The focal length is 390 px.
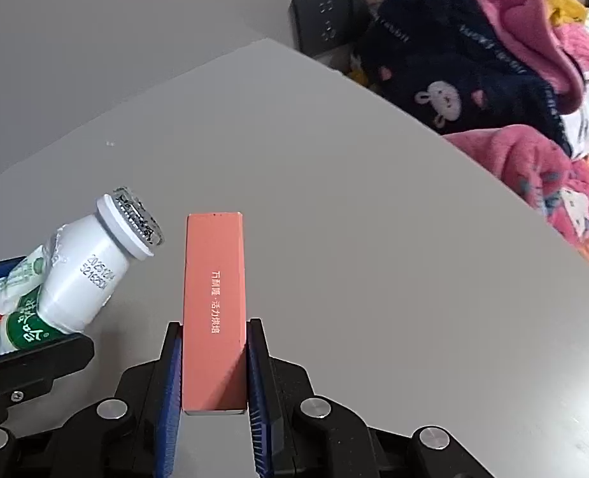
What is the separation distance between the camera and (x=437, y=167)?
26.9 centimetres

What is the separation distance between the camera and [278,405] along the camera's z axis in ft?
0.264

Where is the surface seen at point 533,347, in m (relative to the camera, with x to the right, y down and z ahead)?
(0.139, 0.059, 0.186)

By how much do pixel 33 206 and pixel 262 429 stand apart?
31.1cm

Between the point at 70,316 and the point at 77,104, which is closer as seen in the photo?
the point at 70,316

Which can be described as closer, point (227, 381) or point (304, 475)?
point (304, 475)

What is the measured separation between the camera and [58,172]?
307mm

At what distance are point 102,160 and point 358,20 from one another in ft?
1.224

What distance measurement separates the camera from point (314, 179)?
10.68 inches

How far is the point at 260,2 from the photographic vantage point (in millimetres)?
378

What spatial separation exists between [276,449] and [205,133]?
0.937ft

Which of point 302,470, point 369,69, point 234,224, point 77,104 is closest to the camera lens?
point 302,470

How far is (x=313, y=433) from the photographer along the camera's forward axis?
2.93 inches

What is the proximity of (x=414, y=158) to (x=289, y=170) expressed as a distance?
9.4 cm

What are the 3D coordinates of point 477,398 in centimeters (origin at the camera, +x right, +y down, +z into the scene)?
(9.8, 8.0, 17.5)

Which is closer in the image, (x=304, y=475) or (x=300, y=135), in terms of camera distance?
(x=304, y=475)

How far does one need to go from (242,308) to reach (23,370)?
3.40 inches

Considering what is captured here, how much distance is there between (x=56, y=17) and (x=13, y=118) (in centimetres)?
10.9

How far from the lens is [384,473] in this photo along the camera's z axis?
68 mm

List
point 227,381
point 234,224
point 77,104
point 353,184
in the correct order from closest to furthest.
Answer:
1. point 227,381
2. point 234,224
3. point 353,184
4. point 77,104

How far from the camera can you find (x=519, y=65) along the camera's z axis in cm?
33.2

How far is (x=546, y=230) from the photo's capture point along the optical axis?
229mm

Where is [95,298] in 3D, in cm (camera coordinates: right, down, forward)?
(-7.5, 2.3, 13.5)
